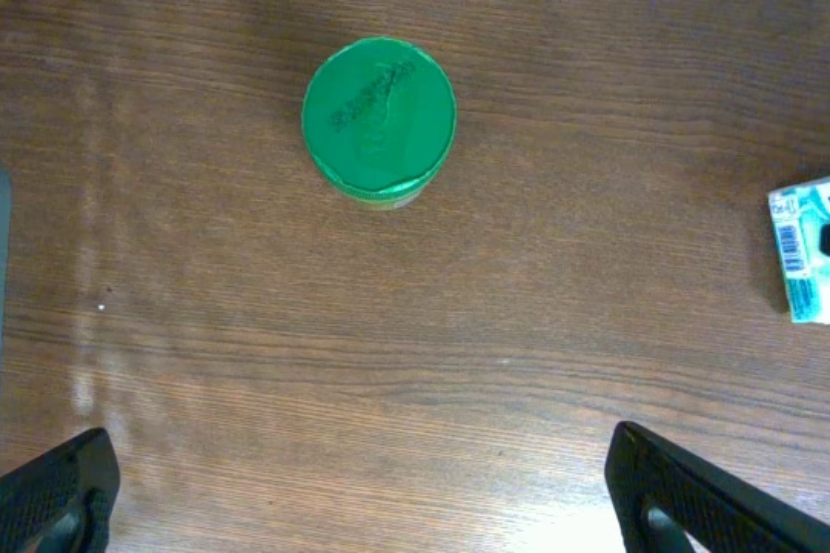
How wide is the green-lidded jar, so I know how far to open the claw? Just about 2.6 in.
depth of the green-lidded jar Somewhere near 8.3 in.
